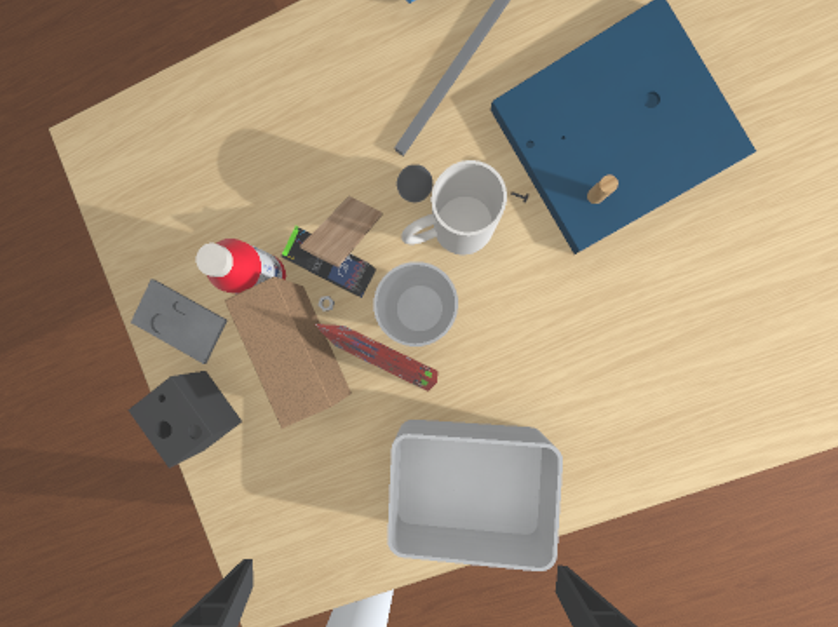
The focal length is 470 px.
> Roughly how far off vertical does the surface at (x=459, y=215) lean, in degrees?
90
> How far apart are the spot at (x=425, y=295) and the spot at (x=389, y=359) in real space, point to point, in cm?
14
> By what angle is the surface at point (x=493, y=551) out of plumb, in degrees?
0
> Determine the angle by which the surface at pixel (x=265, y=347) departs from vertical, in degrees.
90
